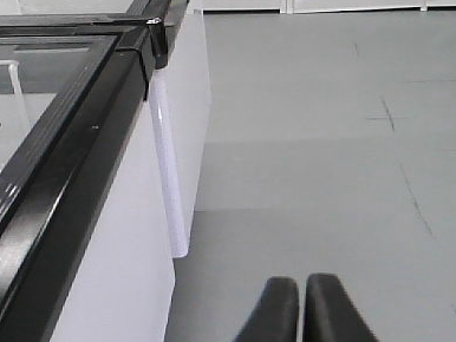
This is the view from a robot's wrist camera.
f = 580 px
Q: Horizontal alignment with the freezer seen at [57, 271] requires moving which way, left or right?
A: left
Q: What's the approach distance from the fingertips to the freezer seen at [57, 271] (centimeters)? Digits only.
A: 32.5
